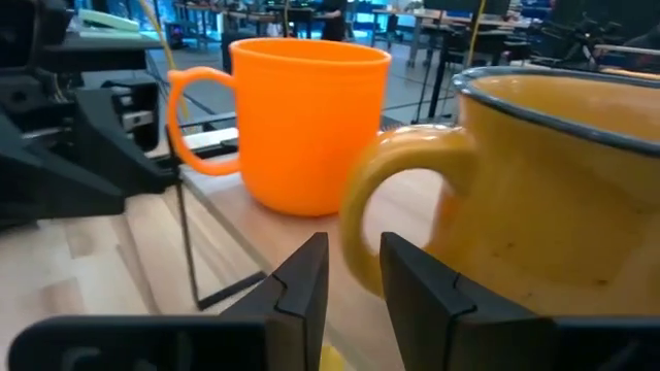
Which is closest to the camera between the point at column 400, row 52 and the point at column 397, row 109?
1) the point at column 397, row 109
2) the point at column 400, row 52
1

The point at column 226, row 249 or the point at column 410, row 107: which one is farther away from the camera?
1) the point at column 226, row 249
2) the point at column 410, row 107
2

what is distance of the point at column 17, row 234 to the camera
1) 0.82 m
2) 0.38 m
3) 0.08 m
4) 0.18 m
2

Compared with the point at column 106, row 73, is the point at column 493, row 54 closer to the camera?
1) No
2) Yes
1

